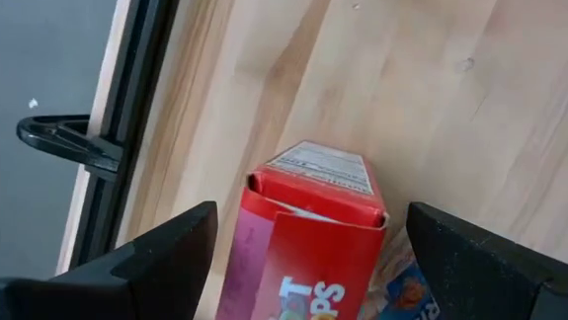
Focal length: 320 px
**The red cereal box near (310, 248) closer than 4.4cm to the lens? (yes/no)**
no

**Find the depth of the spot at pixel (452, 247). Give it in cm.**
8.2

**Is the spot at pixel (283, 80) further back in the scene than the spot at pixel (8, 240)? (yes/no)**
no

**Which is the closer of the two, the spot at pixel (187, 122) or the spot at pixel (476, 297)?**
spot at pixel (476, 297)

**Estimate how far from the lens the spot at pixel (160, 5) is. Give it in cm.**
20.1

